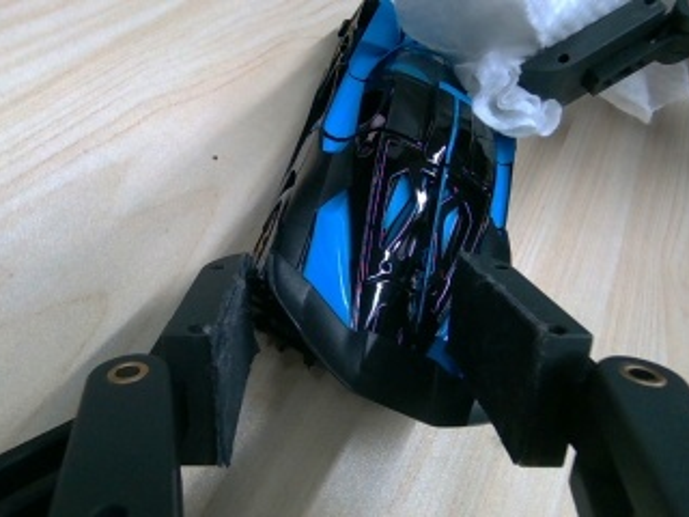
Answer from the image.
By how much does the camera's distance to the point at (x=623, y=169) exceed its distance to the point at (x=324, y=201)? A rough figure will do.
Answer:
13 cm
Let me know the depth of the point at (x=93, y=365). A rough figure will do.
Answer:
10 cm
Work out which of the point at (x=229, y=115) and the point at (x=410, y=317) is closer to the camera.
Answer:
the point at (x=410, y=317)
How far away does the point at (x=134, y=347) sit from the point where this was shot? A rough figure will do.
Answer:
10 cm
depth from camera for the point at (x=149, y=54)
A rough figure will do.
Answer:
14 cm
